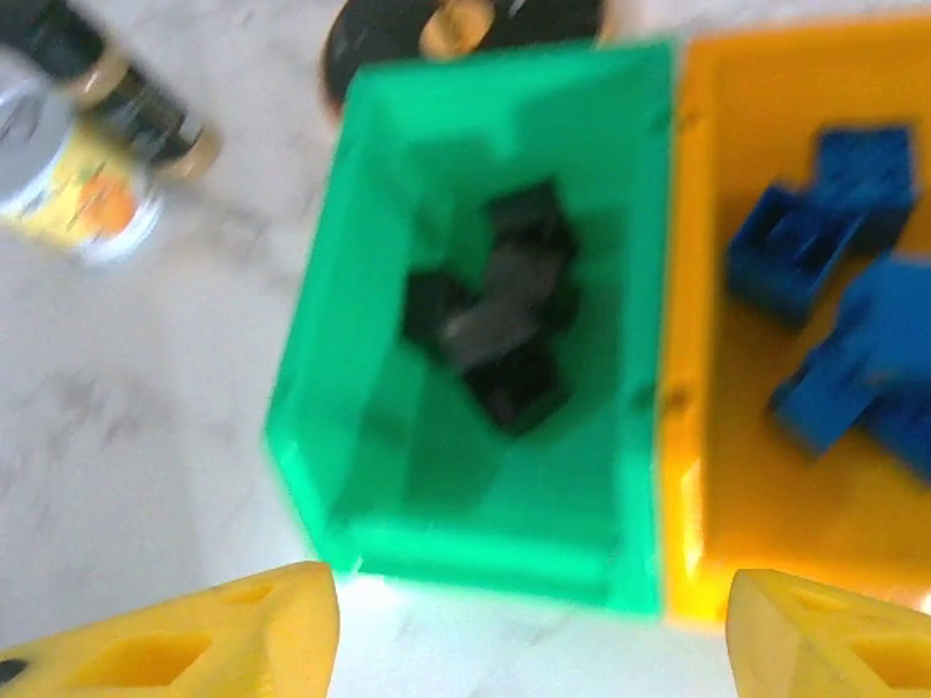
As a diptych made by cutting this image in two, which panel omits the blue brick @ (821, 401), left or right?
Left

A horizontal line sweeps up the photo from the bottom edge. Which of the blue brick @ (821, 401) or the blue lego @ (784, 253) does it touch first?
The blue brick

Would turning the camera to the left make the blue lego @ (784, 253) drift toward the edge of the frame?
Yes

